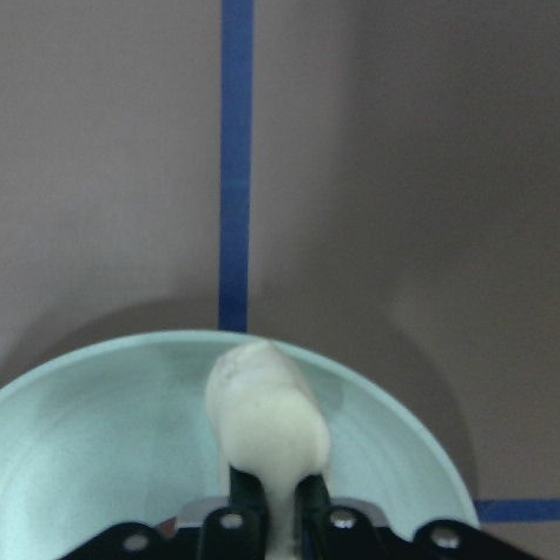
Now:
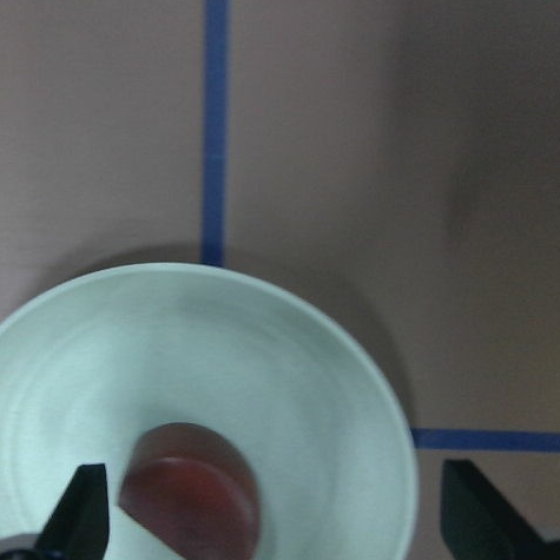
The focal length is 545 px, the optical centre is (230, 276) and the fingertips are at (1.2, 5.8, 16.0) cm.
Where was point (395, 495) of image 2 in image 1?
out of view
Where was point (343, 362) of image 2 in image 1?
[394, 433]
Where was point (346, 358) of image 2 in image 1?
[396, 428]
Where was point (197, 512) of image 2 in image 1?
out of view
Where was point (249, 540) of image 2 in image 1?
out of view
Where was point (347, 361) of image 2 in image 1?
[397, 431]
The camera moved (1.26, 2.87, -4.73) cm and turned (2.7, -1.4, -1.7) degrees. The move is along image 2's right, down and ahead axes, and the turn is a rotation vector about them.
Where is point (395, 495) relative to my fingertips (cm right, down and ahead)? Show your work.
Match in image 1: out of view, so can't triangulate
Depth ≈ 23.1 cm
Right of the camera = (x - centre x) × depth / focal length = (395 - 230) × 23.1 / 545 = 7.0 cm
Down from the camera = (y - centre y) × depth / focal length = (495 - 276) × 23.1 / 545 = 9.3 cm
From the fingertips = (right, down, depth) - fingertips = (7.0, 9.3, 23.1) - (1.2, 5.8, 16.0) = (5.8, 3.5, 7.1) cm
Between the fingers? no
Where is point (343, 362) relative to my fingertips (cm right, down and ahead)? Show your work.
Match in image 1: (394, 433)
Lens distortion: small
Corrected for the turn = (394, 433) rotated by (-2.7, 1.4, 1.7) degrees = (406, 468)
Parallax in y = 468 - 362 = 106 px
Pixels from centre = 468 - 276 = 192 px
Depth = (focal length × move down - pixels from centre × move ahead) / parallax = (545 × 2.87 - 192 × (-4.73)) / 106 = (1564.15 - (-908.16)) / 106 = 2472.31 / 106 = 23.3 cm
Right of the camera = (x - centre x) × depth / focal length = (343 - 230) × 23.3 / 545 = 4.8 cm
Down from the camera = (y - centre y) × depth / focal length = (362 - 276) × 23.3 / 545 = 3.7 cm
From the fingertips = (right, down, depth) - fingertips = (4.8, 3.7, 23.3) - (1.2, 5.8, 16.0) = (3.6, -2.1, 7.3) cm
Between the fingers? no
